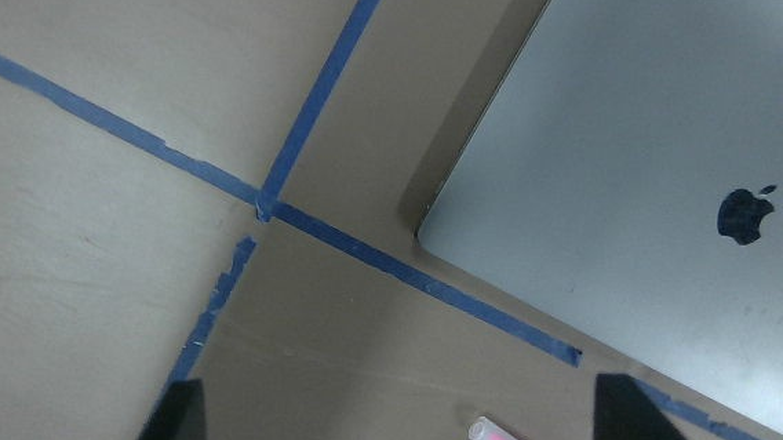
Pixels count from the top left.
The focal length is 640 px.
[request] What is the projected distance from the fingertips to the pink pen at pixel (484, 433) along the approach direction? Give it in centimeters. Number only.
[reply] 20.3
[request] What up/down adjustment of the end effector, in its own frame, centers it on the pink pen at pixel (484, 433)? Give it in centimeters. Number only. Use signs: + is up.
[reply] -12.6
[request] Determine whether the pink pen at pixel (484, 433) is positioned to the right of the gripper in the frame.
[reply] Yes.
